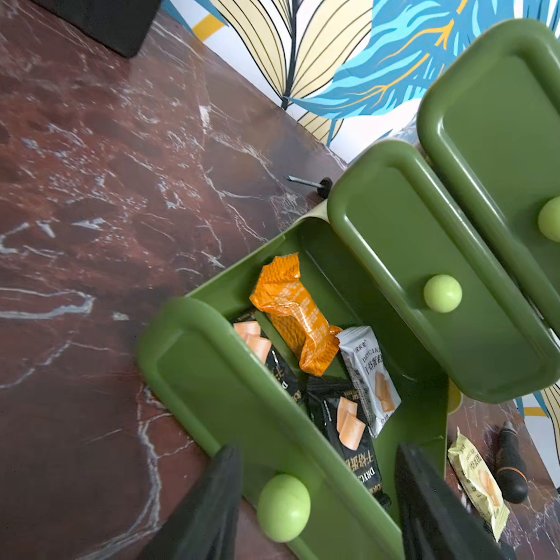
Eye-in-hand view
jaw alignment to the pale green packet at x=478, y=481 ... right by 16.7 cm; down by 23.2 cm
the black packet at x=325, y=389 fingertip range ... 12.8 cm
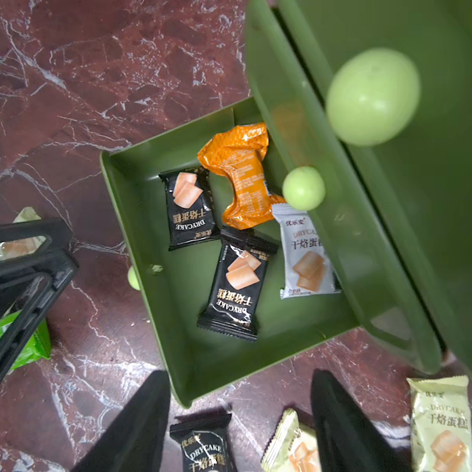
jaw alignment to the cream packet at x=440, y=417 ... right by 17.0 cm; down by 14.3 cm
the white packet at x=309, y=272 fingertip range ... 15.4 cm
